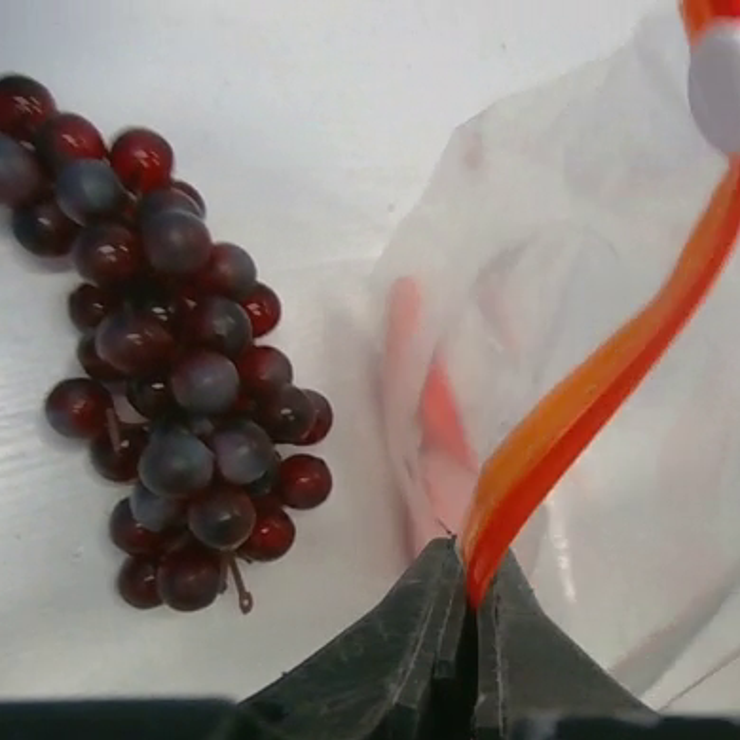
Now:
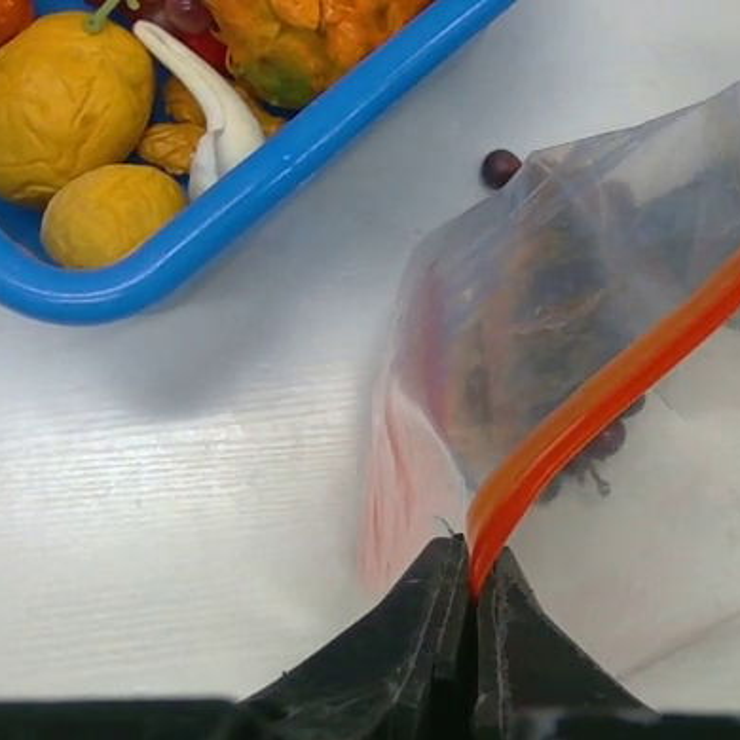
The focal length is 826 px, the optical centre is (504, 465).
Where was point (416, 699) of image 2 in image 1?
on the gripper
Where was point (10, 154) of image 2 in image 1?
out of view
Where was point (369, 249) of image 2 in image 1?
out of view
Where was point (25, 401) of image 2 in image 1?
out of view
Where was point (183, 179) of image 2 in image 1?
out of view
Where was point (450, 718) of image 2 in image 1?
on the gripper
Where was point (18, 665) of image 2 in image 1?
out of view
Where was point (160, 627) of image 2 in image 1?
out of view
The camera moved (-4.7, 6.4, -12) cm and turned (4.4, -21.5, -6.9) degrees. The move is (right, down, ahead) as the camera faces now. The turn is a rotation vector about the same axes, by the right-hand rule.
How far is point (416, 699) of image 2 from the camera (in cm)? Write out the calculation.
Match in image 1: it moves with the camera, so can't triangulate
Depth by eye ≈ 7.8 cm
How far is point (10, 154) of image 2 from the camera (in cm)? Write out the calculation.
Match in image 1: out of view, so can't triangulate
Depth by eye ≈ 33.6 cm
